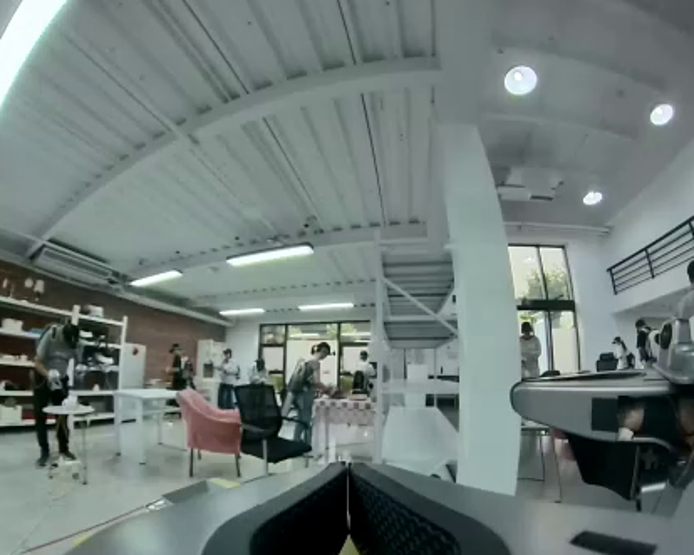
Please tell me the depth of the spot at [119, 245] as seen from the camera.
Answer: 3.12 meters
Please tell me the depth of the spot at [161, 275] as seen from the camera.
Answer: 3.38 meters
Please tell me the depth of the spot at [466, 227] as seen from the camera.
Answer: 1.31 meters
